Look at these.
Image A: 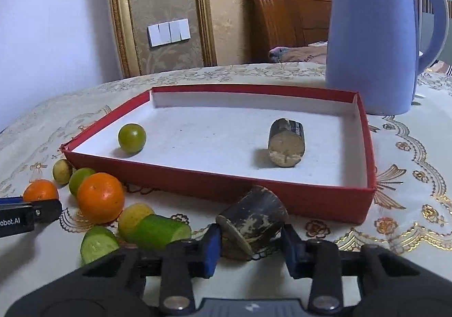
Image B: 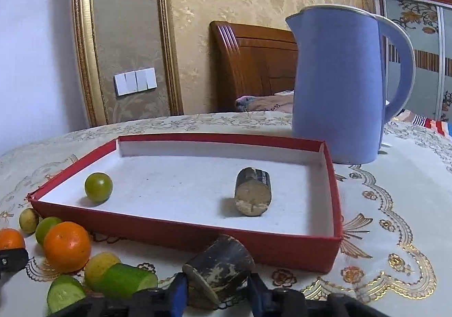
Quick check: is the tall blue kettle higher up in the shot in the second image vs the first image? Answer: no
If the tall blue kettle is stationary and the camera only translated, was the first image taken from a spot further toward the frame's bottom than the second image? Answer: yes
